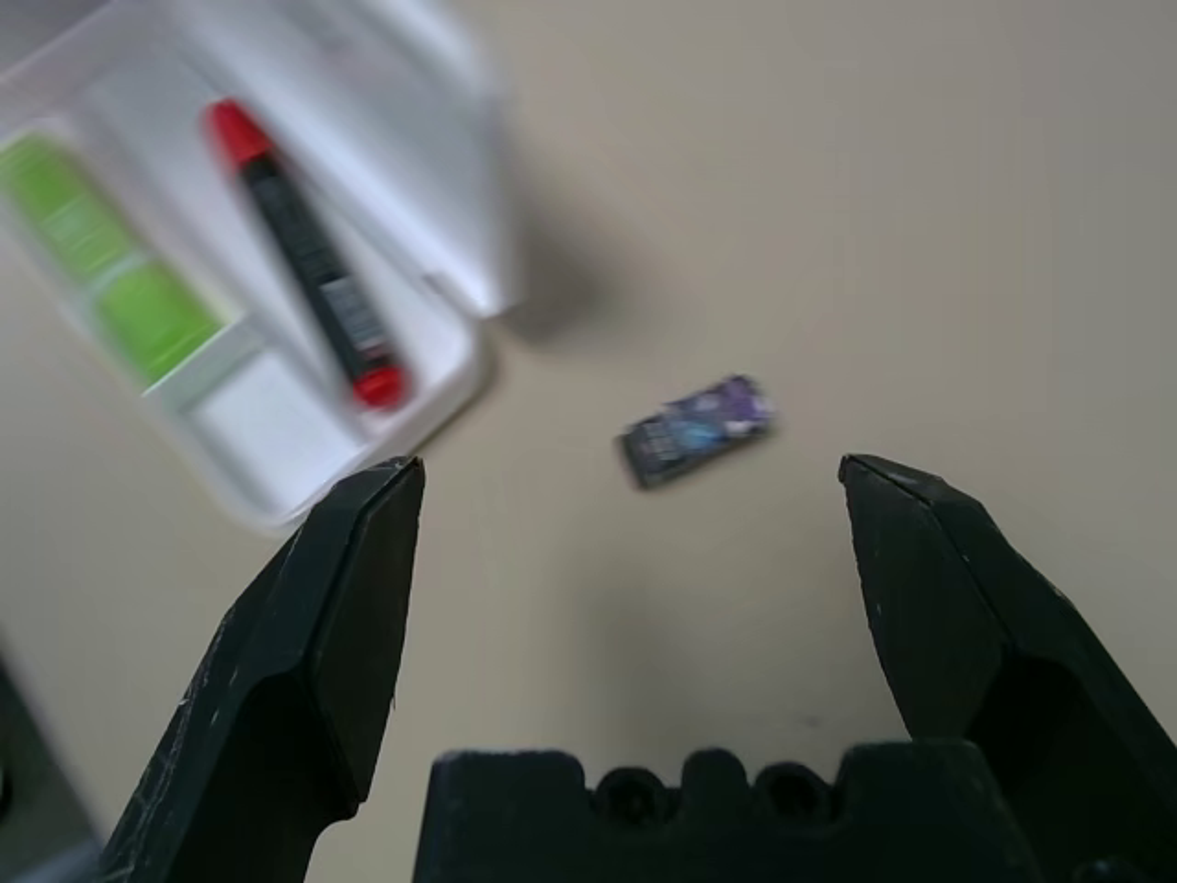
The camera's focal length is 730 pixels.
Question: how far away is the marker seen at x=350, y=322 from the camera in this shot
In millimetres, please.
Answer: 216 millimetres

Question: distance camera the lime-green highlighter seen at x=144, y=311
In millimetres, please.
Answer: 223 millimetres

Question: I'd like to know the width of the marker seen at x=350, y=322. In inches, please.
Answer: 0.6 inches

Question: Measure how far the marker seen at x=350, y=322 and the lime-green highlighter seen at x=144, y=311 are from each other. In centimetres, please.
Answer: 6.7 centimetres

